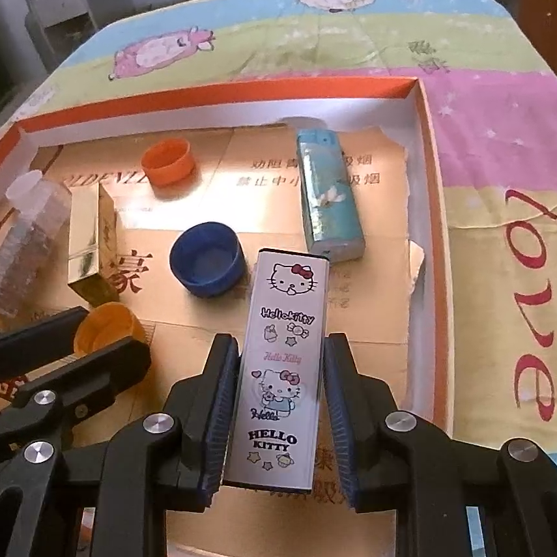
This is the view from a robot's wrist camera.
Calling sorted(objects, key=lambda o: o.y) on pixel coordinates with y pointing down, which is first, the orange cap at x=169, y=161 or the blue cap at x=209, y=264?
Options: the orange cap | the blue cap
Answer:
the orange cap
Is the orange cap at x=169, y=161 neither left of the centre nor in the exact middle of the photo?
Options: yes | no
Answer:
no
